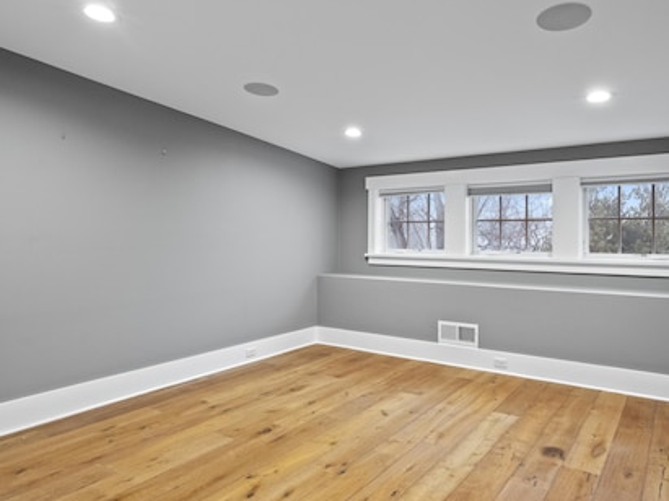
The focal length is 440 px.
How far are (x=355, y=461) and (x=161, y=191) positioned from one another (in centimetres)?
248

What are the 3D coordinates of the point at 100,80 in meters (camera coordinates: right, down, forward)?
(-1.55, -1.14, 3.13)

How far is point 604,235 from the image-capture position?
12.8 feet

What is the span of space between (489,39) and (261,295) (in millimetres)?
3140

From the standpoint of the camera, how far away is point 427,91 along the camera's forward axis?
9.51ft

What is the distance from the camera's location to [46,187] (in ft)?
9.70

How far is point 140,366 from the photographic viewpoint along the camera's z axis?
11.4 feet

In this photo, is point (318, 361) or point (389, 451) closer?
point (389, 451)

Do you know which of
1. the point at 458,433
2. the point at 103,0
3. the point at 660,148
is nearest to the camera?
the point at 103,0

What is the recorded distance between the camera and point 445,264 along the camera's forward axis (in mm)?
4726

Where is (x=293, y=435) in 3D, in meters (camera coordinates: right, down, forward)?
(-0.23, 1.12, 2.70)

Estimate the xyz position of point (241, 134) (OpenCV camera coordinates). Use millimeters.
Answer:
(-841, -1090, 4228)

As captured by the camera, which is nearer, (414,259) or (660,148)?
(660,148)

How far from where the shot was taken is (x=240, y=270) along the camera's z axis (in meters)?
4.23

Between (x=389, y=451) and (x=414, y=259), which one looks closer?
(x=389, y=451)

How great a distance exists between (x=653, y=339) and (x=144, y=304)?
3.91m

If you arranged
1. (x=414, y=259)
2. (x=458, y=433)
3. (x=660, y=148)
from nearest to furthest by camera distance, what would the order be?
(x=458, y=433) → (x=660, y=148) → (x=414, y=259)

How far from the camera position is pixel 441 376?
12.6 feet

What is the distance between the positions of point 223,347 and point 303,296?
1.18m

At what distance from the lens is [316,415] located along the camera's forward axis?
300 centimetres

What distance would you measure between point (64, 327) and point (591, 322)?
3.88m

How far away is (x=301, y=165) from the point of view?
16.3 ft

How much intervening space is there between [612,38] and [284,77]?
1.85 m
